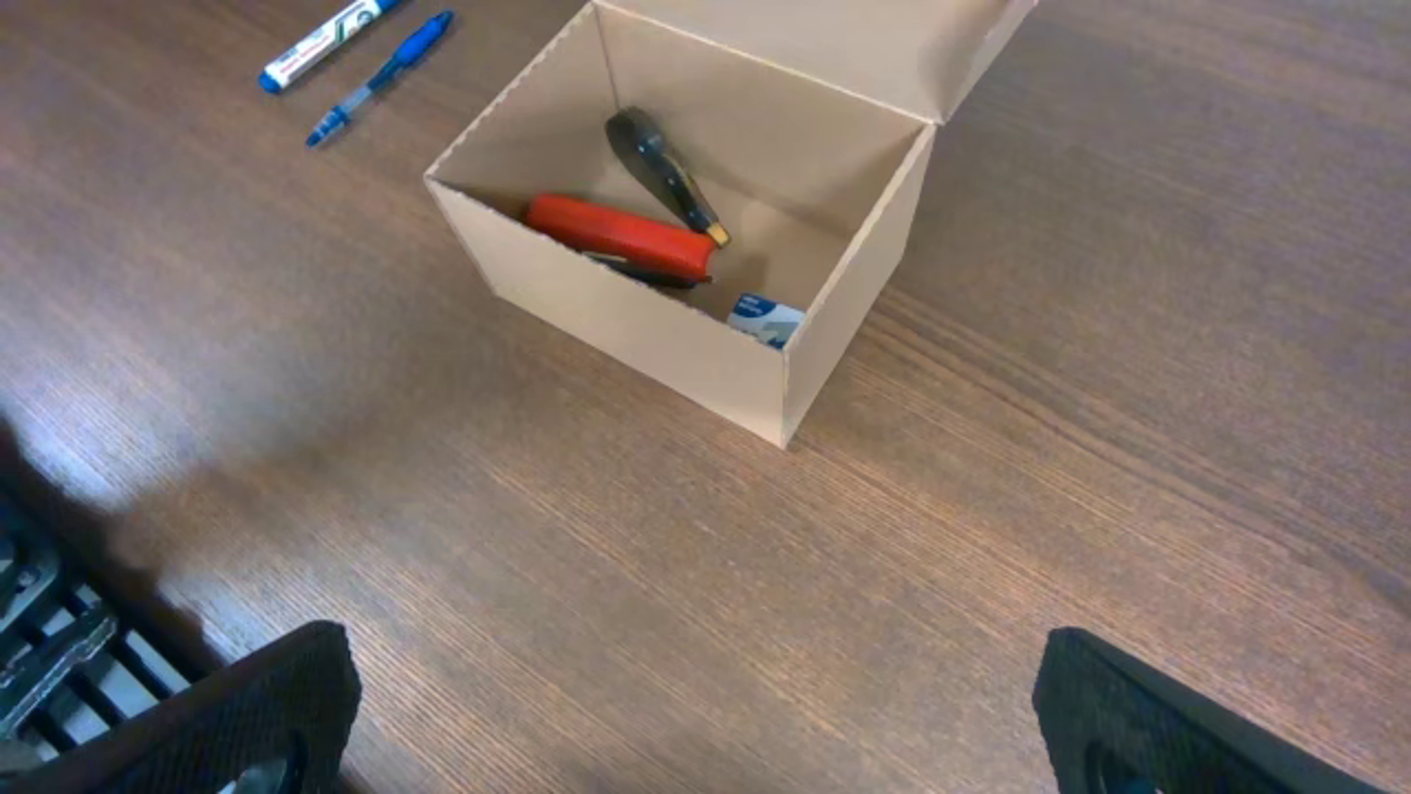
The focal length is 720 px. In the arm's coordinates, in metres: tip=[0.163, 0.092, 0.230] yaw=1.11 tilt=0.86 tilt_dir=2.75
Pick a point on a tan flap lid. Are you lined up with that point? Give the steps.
Tan flap lid: pixel (905, 51)
Going straight down, the gripper lands at: (745, 704)
Gap right in the picture ~ 0.083 m
Gap up in the picture ~ 0.285 m
Picture right, in the arm's axes = (cos(yaw), sin(yaw)) = (cos(1.11), sin(1.11)) = (0.445, 0.896)
Picture up, in the arm's axes = (-sin(yaw), cos(yaw)) = (-0.896, 0.445)
Move = gap right * picture right + gap up * picture up = 0.083 * (0.445, 0.896) + 0.285 * (-0.896, 0.445) = (-0.218, 0.201) m
New position = tip + move = (0.163, 0.092) + (-0.218, 0.201) = (-0.055, 0.293) m
Distance to move = sqrt((-0.218)**2 + 0.201**2) = 0.297 m
Lined up (within 0.02 m)? 0.297 >= 0.02, so no
